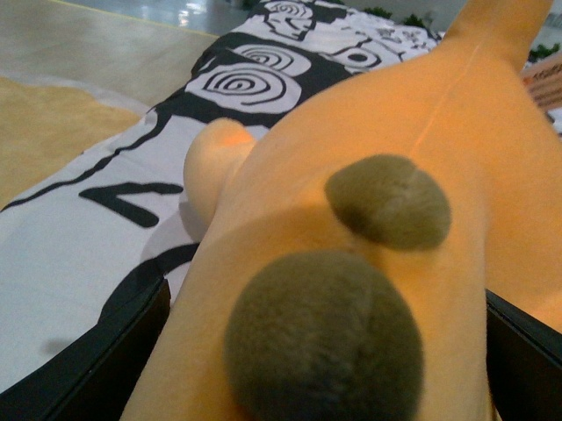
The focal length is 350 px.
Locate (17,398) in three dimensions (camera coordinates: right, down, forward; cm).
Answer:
(-4.5, 3.1, 5.9)

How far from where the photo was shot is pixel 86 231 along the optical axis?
0.18 m

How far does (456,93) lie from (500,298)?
0.217 feet

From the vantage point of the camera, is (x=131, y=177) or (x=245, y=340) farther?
(x=131, y=177)

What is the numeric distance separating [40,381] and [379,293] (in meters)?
0.06

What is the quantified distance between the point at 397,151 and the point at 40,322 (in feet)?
0.49

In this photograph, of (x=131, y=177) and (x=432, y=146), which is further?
(x=131, y=177)

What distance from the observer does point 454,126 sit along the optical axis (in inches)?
4.06

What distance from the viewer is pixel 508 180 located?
4.31 inches

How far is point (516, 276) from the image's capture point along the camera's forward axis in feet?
0.36

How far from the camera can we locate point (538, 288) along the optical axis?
0.369ft

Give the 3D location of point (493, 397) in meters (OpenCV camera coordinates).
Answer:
(0.051, 0.045, 0.084)

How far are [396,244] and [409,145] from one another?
0.03m

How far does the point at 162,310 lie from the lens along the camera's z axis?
0.09 metres

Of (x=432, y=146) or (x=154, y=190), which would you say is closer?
(x=432, y=146)

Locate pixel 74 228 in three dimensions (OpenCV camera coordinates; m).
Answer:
(-0.107, 0.007, 0.179)

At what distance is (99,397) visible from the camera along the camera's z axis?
0.07 metres

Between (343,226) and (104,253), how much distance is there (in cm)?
14.4

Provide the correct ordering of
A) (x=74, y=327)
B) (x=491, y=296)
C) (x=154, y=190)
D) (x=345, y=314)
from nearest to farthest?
(x=345, y=314), (x=491, y=296), (x=74, y=327), (x=154, y=190)

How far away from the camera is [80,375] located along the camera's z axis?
6.4cm

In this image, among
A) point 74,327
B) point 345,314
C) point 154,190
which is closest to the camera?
point 345,314

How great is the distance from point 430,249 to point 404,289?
0.033 feet

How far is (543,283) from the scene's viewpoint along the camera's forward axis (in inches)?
4.44
